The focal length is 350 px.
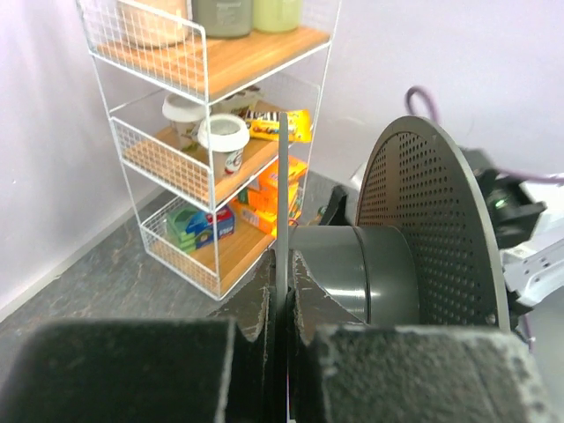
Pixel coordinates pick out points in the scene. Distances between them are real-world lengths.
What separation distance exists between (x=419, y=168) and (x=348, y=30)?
71.0 centimetres

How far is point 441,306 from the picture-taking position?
0.133 m

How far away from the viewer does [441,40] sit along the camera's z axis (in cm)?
68.1

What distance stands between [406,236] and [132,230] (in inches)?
27.89

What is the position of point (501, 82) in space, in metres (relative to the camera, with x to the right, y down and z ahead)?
(0.424, -0.257, 0.676)

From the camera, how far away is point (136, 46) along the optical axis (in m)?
0.436

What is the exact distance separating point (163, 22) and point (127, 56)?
0.203 ft

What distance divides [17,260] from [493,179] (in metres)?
0.745

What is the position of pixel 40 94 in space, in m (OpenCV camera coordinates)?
(-0.383, -0.182, 0.529)

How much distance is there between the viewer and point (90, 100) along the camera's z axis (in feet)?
1.990

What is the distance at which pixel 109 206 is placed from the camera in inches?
29.48

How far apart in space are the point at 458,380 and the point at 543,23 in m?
0.790

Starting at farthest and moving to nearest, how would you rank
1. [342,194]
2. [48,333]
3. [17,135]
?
1. [17,135]
2. [342,194]
3. [48,333]

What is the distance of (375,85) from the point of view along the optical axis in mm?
792

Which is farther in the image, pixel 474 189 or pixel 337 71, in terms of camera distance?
pixel 337 71

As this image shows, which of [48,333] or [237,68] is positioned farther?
[237,68]

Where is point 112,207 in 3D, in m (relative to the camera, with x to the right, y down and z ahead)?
(-0.386, -0.011, 0.758)

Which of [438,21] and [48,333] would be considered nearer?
[48,333]

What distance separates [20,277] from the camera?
620 mm

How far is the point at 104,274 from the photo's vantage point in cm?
66.9

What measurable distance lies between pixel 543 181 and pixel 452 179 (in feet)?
1.270

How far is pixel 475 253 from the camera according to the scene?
0.111 m

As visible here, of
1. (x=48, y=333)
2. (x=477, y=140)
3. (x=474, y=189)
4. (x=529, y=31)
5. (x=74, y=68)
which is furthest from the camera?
(x=477, y=140)
